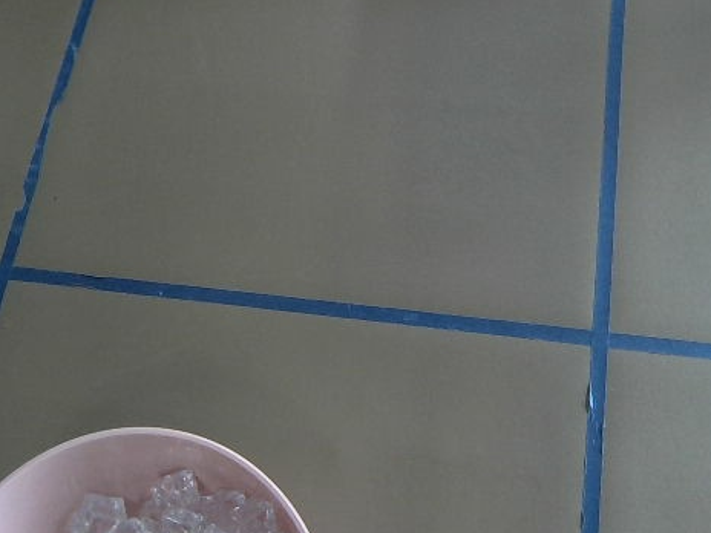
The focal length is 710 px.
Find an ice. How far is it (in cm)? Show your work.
Pixel: (100, 513)
Edges: (80, 506), (109, 531)
Size in pixels = sqrt((109 - 80)^2 + (531 - 506)^2) = 38 px
Actual size ≈ 2.2 cm
Distance from the camera = focal length * actual size / size in pixels = 710 * 2.2 / 38 = 41.1 cm
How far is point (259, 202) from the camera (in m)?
0.492
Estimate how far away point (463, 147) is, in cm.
49.4
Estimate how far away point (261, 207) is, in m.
0.491
